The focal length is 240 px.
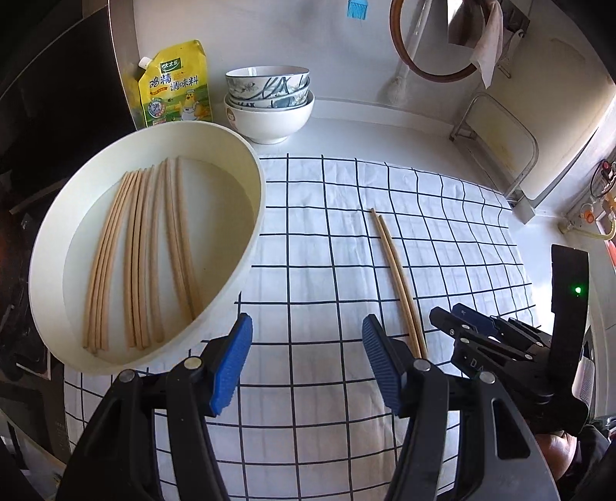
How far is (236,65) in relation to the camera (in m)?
0.284

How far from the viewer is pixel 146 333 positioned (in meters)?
0.164

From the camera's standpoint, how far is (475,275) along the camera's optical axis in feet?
0.874

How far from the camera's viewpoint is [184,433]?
0.142ft

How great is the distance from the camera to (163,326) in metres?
0.172

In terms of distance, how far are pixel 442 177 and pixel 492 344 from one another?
0.282m

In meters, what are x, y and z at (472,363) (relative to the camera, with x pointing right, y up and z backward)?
(0.106, -0.067, -0.114)

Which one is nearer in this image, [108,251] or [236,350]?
[236,350]

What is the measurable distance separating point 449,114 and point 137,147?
618mm

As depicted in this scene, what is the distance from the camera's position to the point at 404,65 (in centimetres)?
30.7

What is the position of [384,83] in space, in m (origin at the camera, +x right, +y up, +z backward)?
(0.149, 0.340, -0.350)

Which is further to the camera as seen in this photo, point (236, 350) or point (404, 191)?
point (404, 191)

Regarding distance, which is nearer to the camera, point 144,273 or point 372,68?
point 144,273

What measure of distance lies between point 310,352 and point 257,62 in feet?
1.414

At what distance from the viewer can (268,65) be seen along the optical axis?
28.2cm

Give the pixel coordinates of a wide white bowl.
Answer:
(251, 182)

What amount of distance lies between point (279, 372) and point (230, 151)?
0.235 metres

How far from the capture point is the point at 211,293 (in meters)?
0.193

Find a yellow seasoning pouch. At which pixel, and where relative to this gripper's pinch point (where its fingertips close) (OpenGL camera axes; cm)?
(174, 84), offset (-22.4, 32.7, -13.8)
